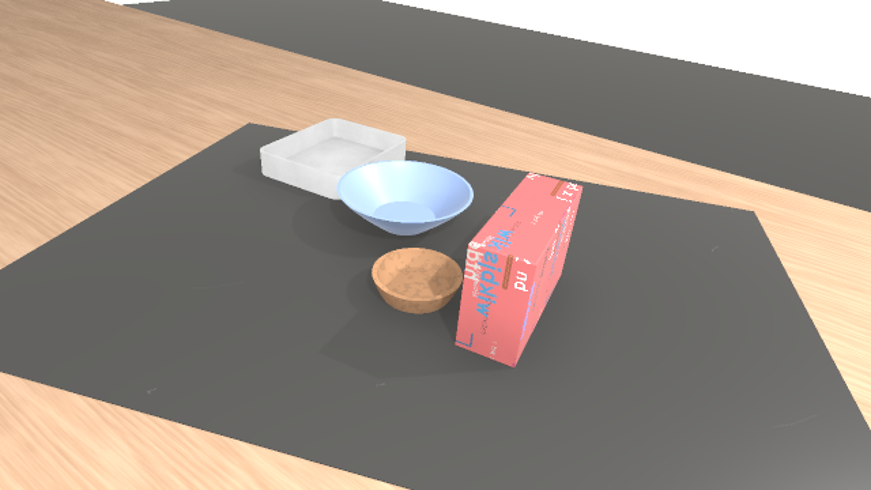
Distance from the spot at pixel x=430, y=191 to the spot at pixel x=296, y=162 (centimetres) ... 11.2
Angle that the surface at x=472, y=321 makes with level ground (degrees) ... 90
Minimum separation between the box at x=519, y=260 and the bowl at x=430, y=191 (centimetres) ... 3.9
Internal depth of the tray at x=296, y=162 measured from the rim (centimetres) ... 1.9
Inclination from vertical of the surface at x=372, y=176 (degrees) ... 44
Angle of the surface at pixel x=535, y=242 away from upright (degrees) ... 90
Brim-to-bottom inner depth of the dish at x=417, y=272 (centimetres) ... 1.1
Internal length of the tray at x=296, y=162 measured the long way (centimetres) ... 10.3
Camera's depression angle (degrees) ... 32
